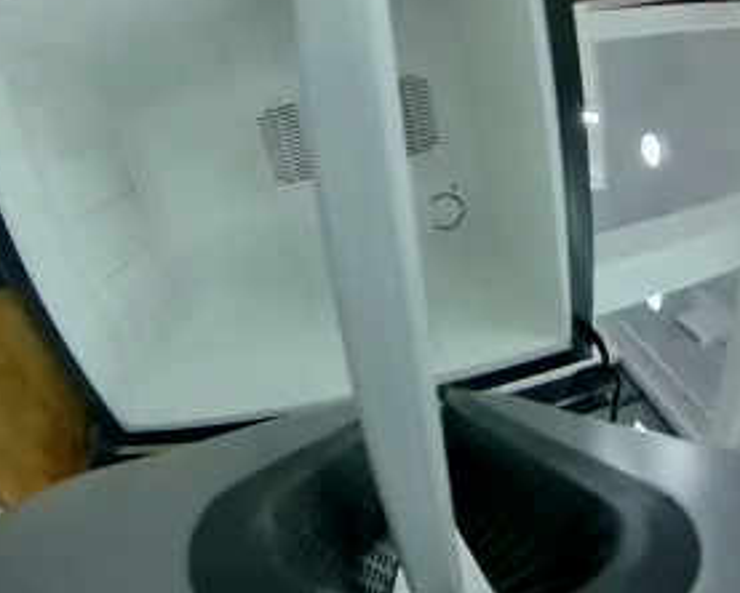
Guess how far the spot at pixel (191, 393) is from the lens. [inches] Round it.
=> 15
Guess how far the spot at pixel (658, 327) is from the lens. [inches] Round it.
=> 221
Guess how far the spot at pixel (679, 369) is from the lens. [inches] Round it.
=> 208
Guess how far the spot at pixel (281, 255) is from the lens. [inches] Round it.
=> 20
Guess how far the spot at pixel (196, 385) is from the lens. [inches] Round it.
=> 16
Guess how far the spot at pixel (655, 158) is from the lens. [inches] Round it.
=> 175
